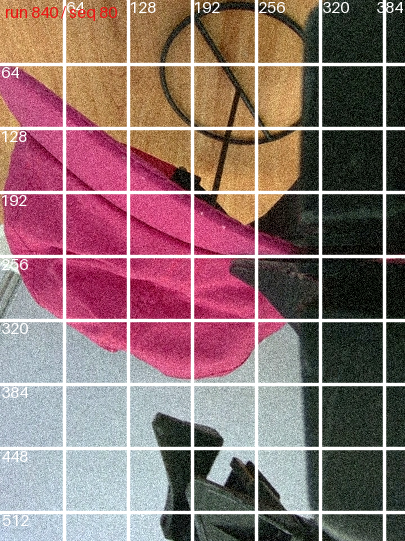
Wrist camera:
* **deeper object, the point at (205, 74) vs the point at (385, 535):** point at (205, 74)
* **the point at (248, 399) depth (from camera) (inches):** 31.3
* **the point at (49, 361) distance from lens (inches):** 31.0
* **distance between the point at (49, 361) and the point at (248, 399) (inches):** 17.1
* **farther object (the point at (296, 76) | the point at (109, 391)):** point at (109, 391)
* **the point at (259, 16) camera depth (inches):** 10.2
